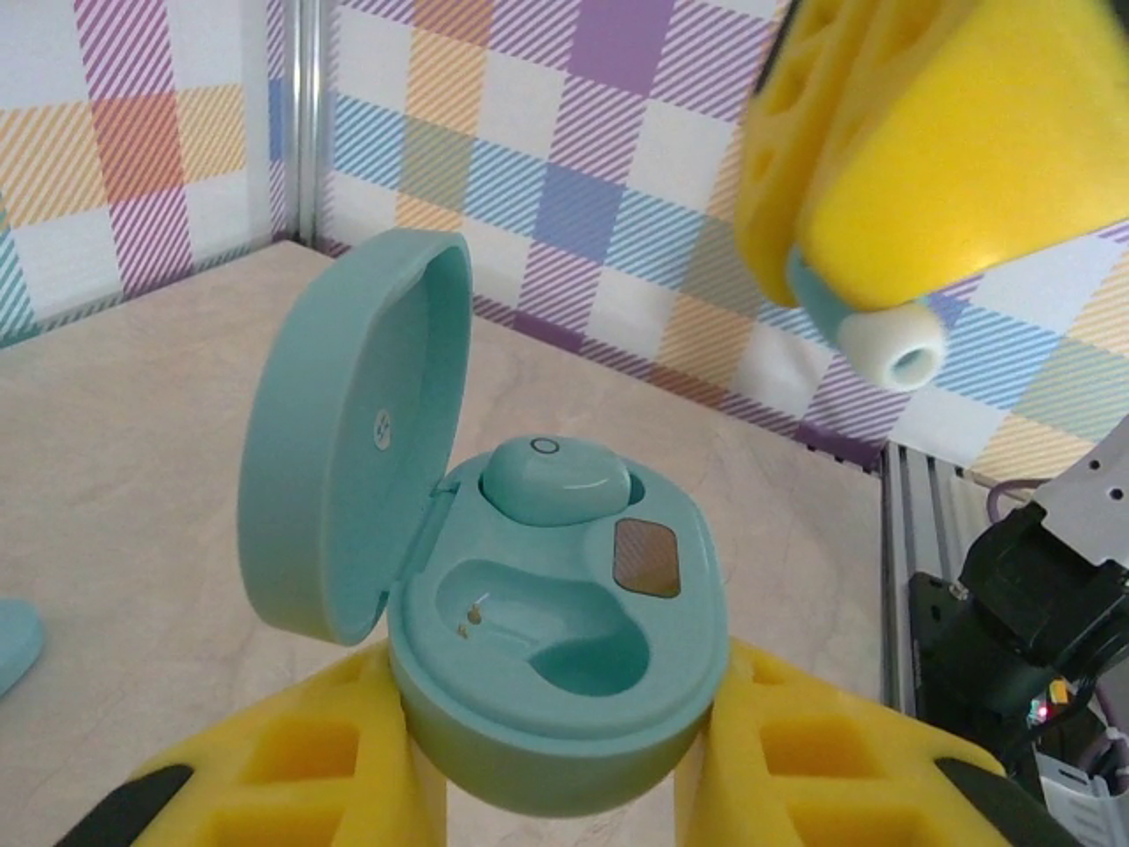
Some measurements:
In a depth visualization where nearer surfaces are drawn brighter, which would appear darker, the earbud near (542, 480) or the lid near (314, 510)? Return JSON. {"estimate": "the earbud"}
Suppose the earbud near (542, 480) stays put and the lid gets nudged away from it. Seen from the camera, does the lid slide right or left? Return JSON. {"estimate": "left"}
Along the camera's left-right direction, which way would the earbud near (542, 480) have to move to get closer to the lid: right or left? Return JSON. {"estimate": "left"}
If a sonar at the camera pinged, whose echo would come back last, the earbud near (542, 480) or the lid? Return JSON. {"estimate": "the earbud"}
